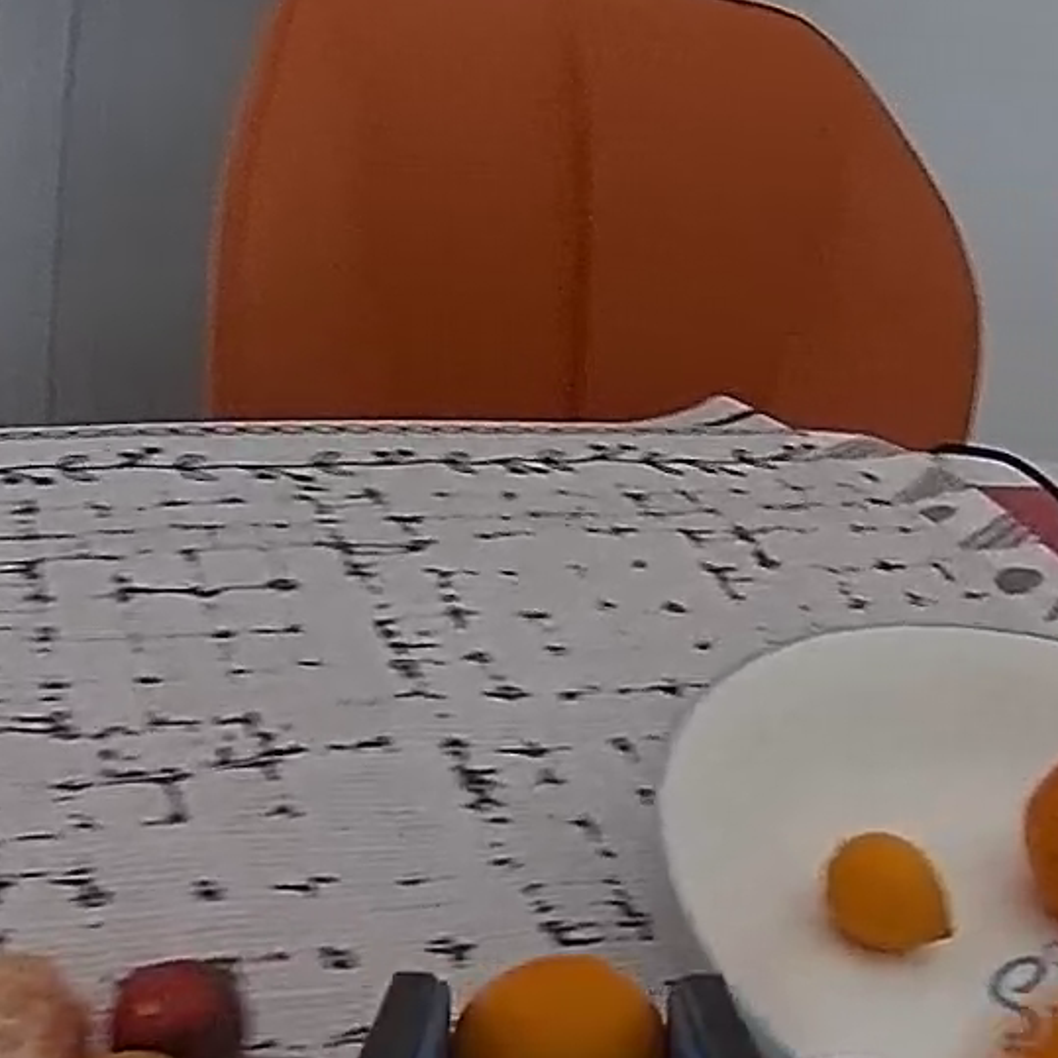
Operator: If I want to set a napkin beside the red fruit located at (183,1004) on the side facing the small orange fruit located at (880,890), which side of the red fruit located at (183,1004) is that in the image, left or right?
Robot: right
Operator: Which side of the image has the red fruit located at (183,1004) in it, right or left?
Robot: left
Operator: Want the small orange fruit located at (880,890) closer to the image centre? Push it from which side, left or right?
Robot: right
